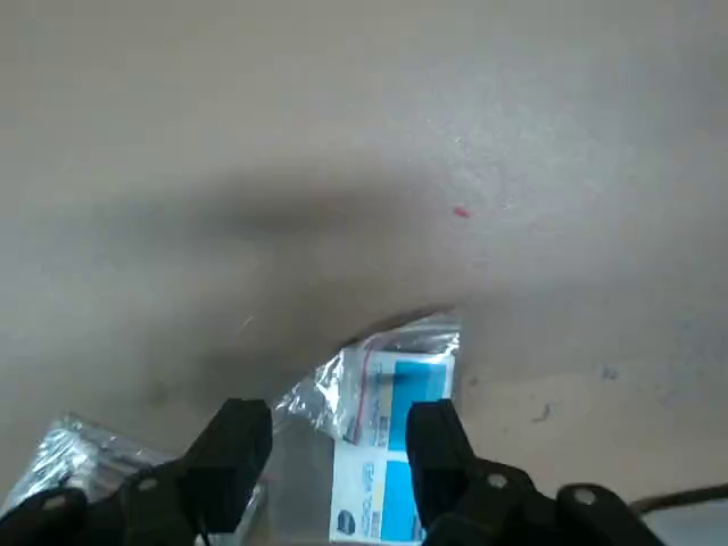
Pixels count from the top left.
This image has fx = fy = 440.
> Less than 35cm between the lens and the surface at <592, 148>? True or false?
True
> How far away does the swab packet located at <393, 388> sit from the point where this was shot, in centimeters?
About 20.2cm.
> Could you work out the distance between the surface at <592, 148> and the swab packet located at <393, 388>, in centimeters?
About 13.6cm apart.
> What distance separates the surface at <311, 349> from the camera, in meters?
Around 0.204m.
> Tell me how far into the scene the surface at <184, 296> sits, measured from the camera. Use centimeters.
About 20.2cm.
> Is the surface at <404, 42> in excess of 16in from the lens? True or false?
False
